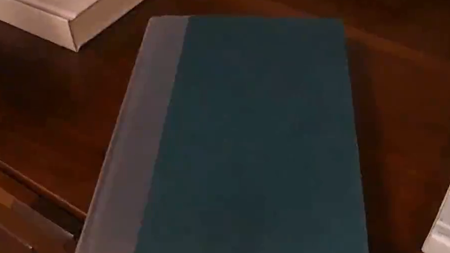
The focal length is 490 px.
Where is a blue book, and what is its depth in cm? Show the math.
Position in the image: (230, 184)
Opposite edges: (108, 149), (359, 167)
Span in pixels = √((359 - 108)² + (167 - 149)²) = 252 px
Actual span ≈ 15.9 cm
Distance = focal length × actual span / span in pixels = 490 × 15.9 / 252 = 30.9 cm
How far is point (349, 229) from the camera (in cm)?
26.7
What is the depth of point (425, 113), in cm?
36.7
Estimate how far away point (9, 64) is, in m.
0.425
